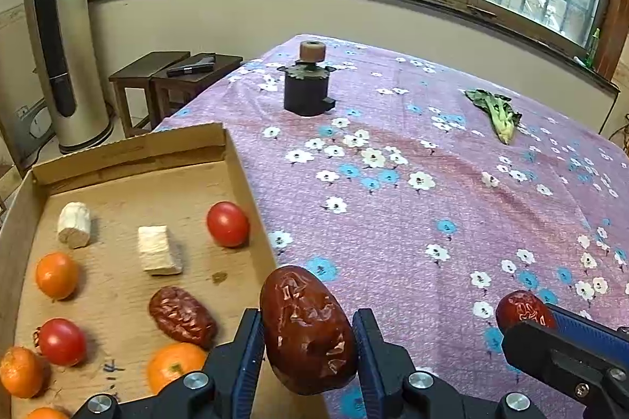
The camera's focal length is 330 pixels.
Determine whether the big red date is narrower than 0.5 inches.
No.
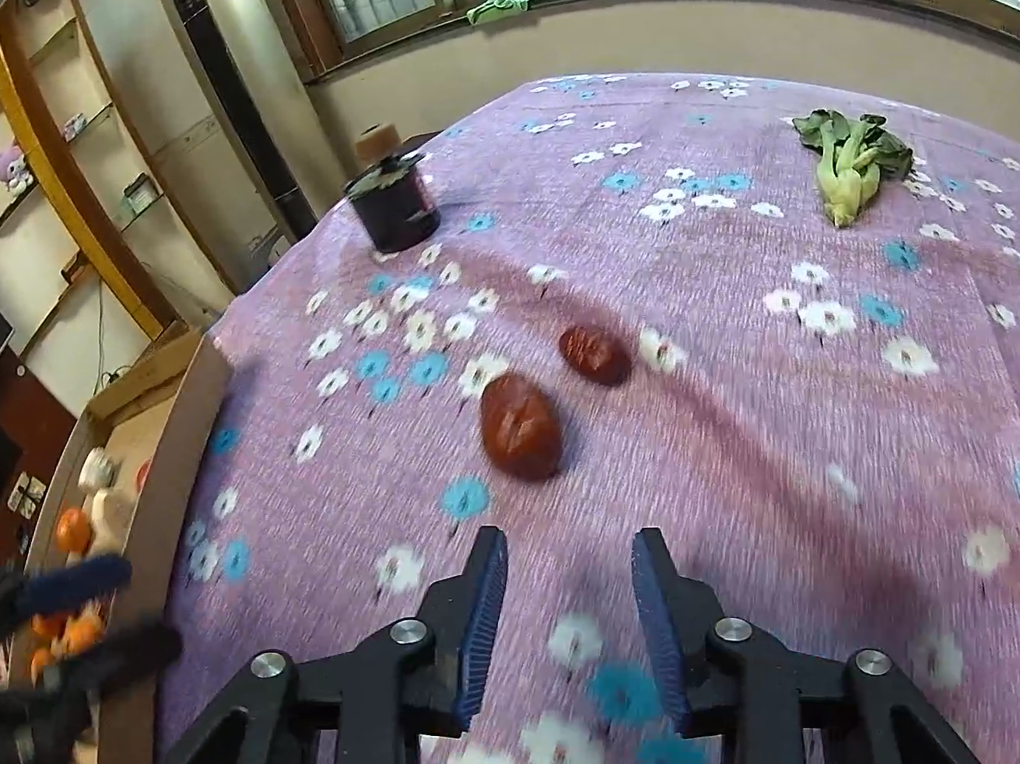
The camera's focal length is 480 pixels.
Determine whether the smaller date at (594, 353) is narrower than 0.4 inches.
No.
